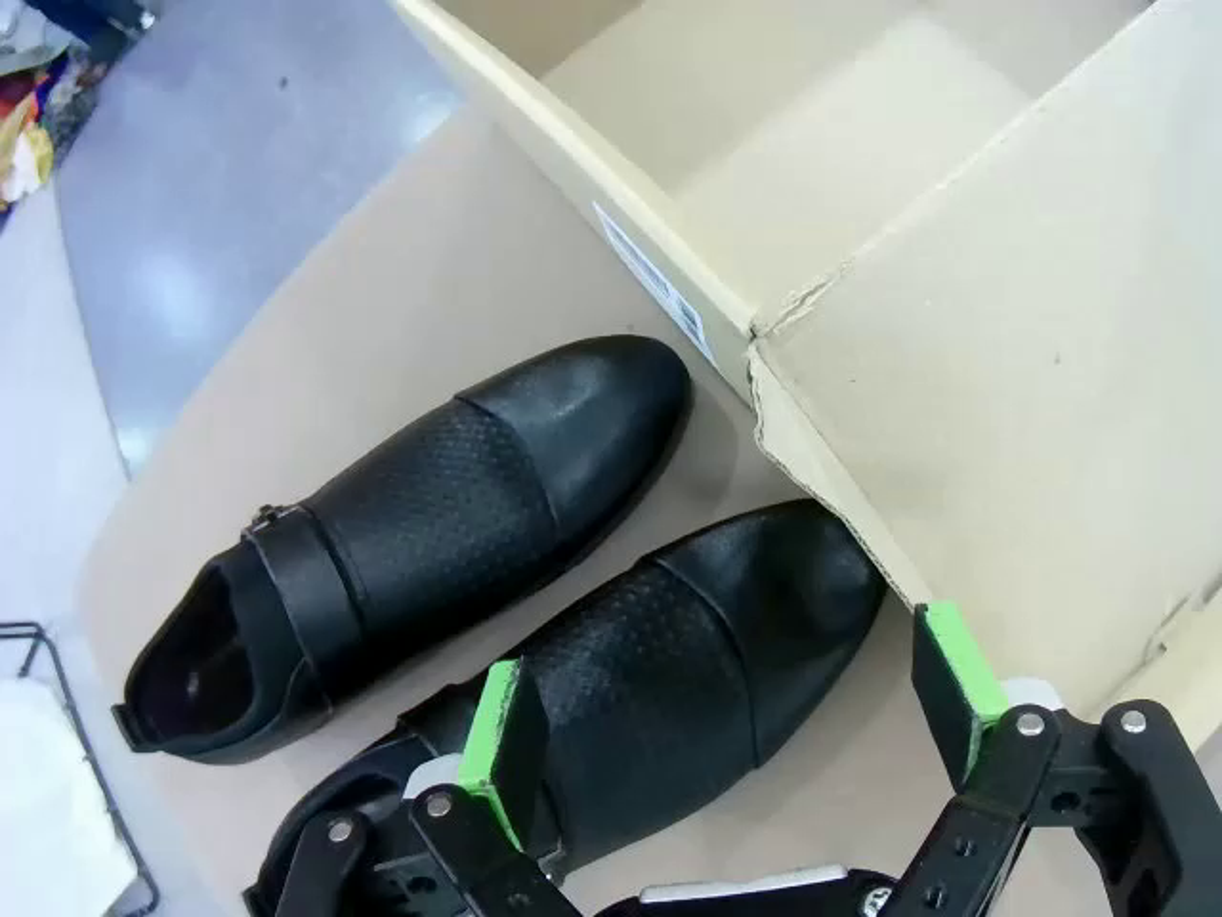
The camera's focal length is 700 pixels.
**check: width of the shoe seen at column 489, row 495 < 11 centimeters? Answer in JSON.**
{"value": true}

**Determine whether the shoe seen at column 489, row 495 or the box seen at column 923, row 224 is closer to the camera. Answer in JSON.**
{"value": "box"}

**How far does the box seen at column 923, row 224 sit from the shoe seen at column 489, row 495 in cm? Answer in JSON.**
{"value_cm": 16.5}

